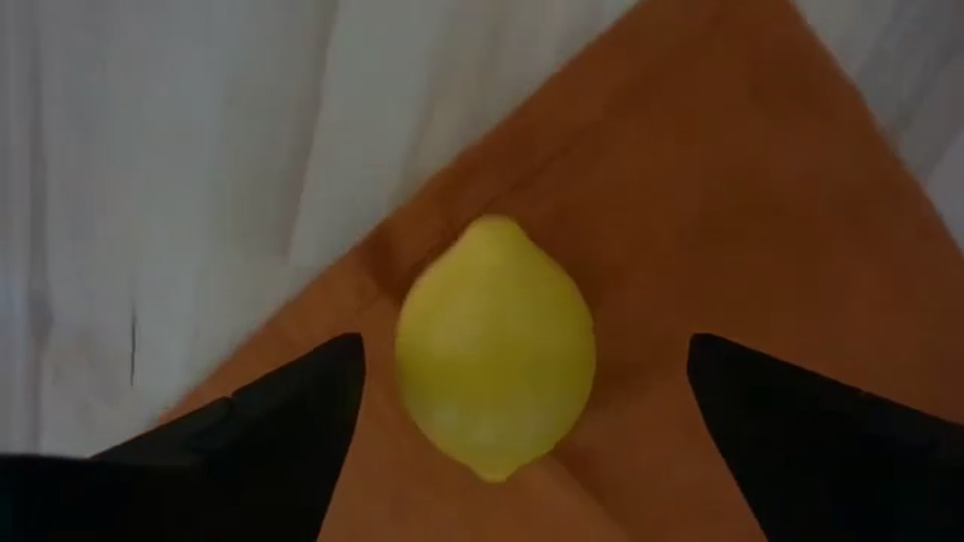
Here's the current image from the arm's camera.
**What horizontal-and-vertical displacement aligns the gripper with the yellow lemon (centimetres)? Number only. Use signs: + is right and down.**
[-0.8, -1.2]

